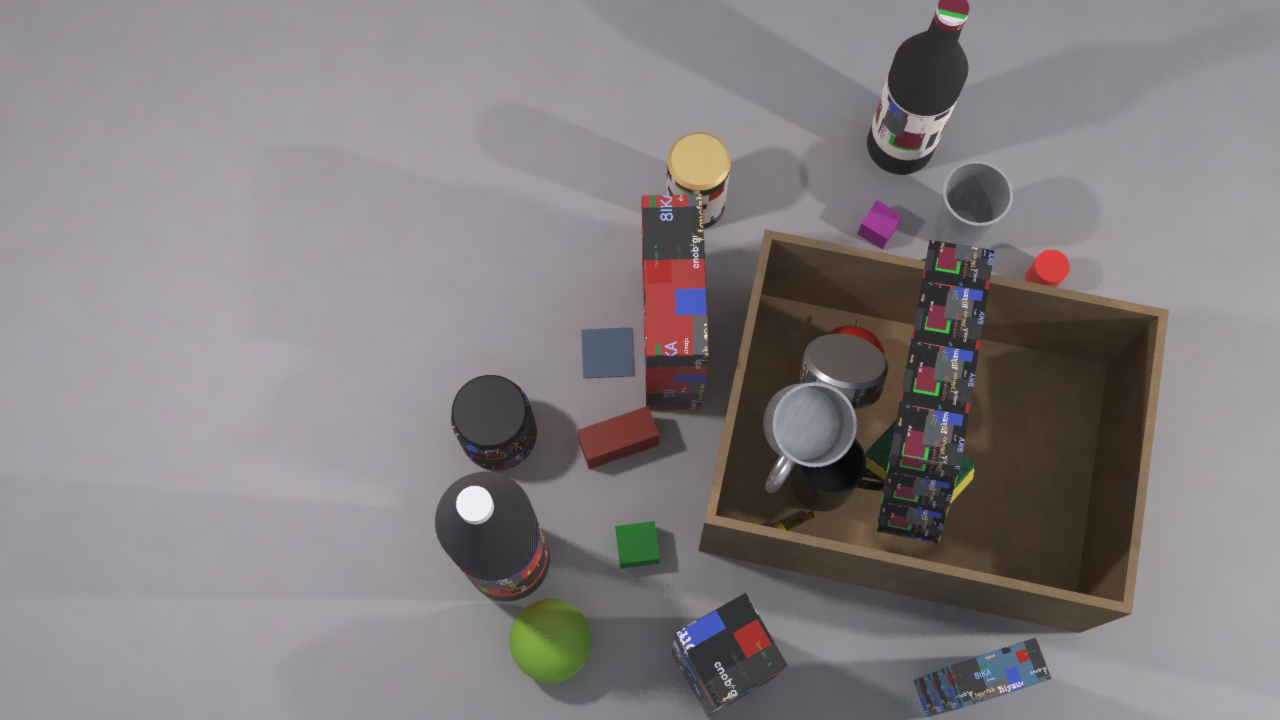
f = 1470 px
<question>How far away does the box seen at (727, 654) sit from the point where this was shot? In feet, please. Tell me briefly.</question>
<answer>4.3 feet from the camera.</answer>
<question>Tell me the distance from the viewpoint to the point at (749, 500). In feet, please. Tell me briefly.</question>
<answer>Estimated at 5.1 feet.</answer>
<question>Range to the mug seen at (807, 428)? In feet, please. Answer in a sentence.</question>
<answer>I'd say 4.7 feet.</answer>
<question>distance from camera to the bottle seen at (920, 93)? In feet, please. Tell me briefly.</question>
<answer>4.8 feet, roughly.</answer>
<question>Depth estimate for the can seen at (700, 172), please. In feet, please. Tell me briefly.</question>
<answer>5.0 feet or so.</answer>
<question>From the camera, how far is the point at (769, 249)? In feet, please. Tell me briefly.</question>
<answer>Depth: 4.7 feet.</answer>
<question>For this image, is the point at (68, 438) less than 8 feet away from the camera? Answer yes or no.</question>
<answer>Yes.</answer>
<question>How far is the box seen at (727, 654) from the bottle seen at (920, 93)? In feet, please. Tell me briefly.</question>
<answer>approx 1.9 feet</answer>
